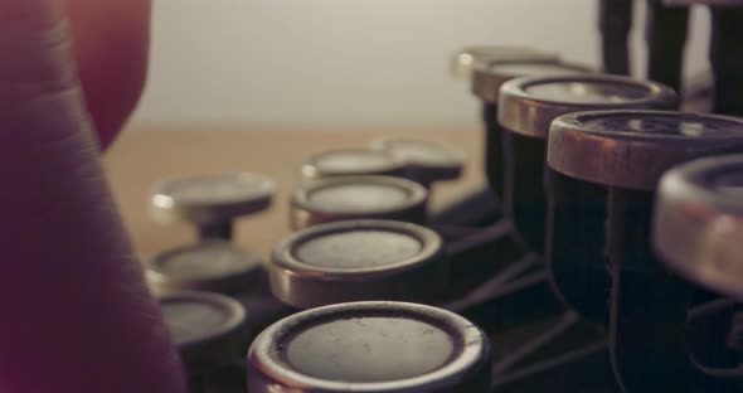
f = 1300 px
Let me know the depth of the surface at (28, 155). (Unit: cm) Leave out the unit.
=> 8.9
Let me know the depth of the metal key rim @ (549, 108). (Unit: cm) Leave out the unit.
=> 10.2
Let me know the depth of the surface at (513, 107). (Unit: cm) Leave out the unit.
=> 10.4
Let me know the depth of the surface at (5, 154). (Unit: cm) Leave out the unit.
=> 8.9
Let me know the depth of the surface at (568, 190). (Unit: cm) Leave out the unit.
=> 10.7
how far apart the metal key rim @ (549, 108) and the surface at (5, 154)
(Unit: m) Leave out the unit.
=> 0.041
